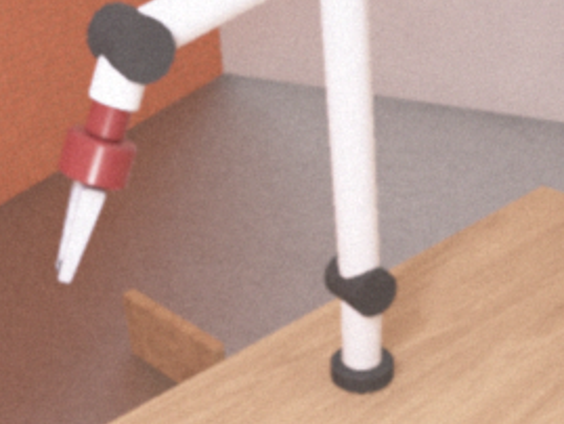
farther from camera (the point at (66, 234) vs the point at (175, 366))	The point at (175, 366).
farther from camera (the point at (116, 116) vs the point at (560, 196))	The point at (560, 196).
the point at (560, 196) to the point at (66, 234) dist	1.2 m.
the point at (105, 28) distance from lens	1.2 m.
d(the point at (116, 116), the point at (105, 28))	0.1 m.
